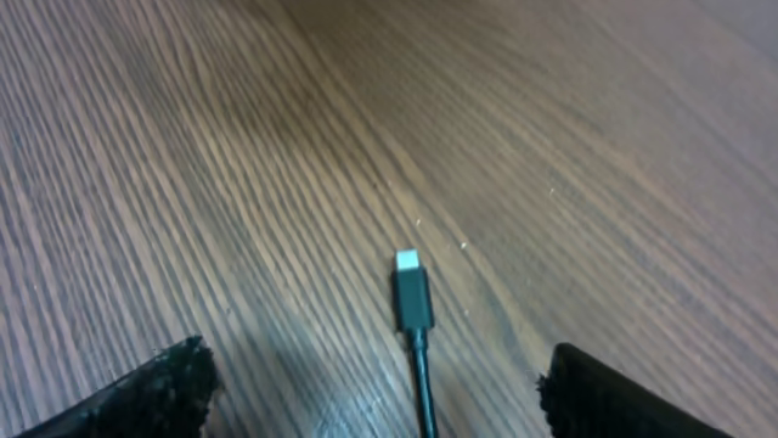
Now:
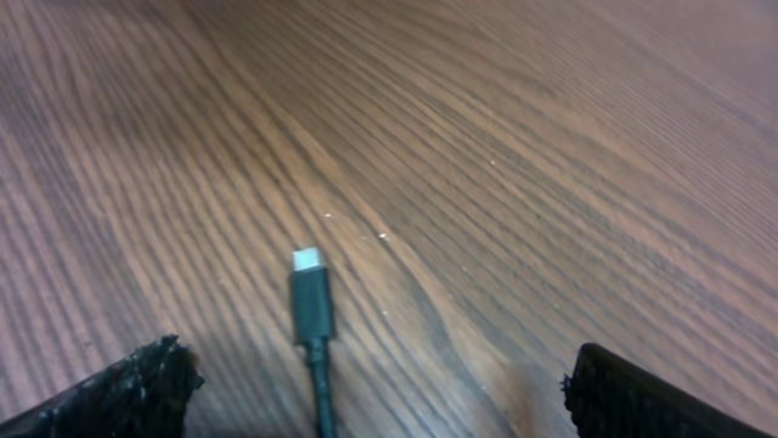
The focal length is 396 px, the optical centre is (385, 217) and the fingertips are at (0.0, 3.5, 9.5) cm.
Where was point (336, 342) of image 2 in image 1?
[431, 333]
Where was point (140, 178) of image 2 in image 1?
[259, 168]
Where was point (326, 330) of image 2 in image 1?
[426, 322]
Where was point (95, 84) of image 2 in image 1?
[214, 75]
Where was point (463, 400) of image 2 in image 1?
[528, 393]
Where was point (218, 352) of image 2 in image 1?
[333, 330]
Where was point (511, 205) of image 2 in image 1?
[566, 230]
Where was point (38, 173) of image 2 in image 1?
[174, 153]
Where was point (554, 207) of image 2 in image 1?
[601, 236]
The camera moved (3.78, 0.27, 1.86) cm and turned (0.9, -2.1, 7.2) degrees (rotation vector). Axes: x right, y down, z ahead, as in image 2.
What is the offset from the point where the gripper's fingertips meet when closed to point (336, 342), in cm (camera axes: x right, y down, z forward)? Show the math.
Match in image 1: (431, 333)
Lens distortion: small
Corrected for the turn = (431, 333) rotated by (-0.9, 2.1, -7.2) degrees = (461, 333)
Disparity in x = 461 − 336 = 125 px
Pixels from centre = 461 − 385 = 76 px
Depth = (focal length × move right − pixels from centre × move ahead) / disparity = (396 × 3.78 − 76 × 1.86) / 125 = (1496.88 − 141.36) / 125 = 1355.52 / 125 = 10.8 cm
Right of the camera = (x − centre x) × depth / focal length = (336 − 385) × 10.8 / 396 = -1.3 cm
Down from the camera = (y − centre y) × depth / focal length = (342 − 217) × 10.8 / 396 = 3.4 cm
Offset = (right, down, depth) − fingertips = (-1.3, 3.4, 10.8) − (0.0, 3.5, 9.5) = (-1.3, -0.1, 1.3) cm
Is that point where the fingertips would close? maybe
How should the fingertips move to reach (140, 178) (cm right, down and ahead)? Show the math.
Match in image 1: (259, 168)
Lens distortion: small
Corrected for the turn = (259, 168) rotated by (-0.9, 2.1, -7.2) degrees = (270, 190)
Disparity in x = 270 − 140 = 130 px
Pixels from centre = 270 − 385 = -115 px
Depth = (focal length × move right − pixels from centre × move ahead) / disparity = (396 × 3.78 − (-115) × 1.86) / 130 = (1496.88 − (-213.9)) / 130 = 1710.78 / 130 = 13.2 cm
Right of the camera = (x − centre x) × depth / focal length = (140 − 385) × 13.2 / 396 = -8.2 cm
Down from the camera = (y − centre y) × depth / focal length = (178 − 217) × 13.2 / 396 = -1.3 cm
Offset = (right, down, depth) − fingertips = (-8.2, -1.3, 13.2) − (0.0, 3.5, 9.5) = (-8.2, -4.8, 3.7) cm
Is that point where the fingertips would close? no
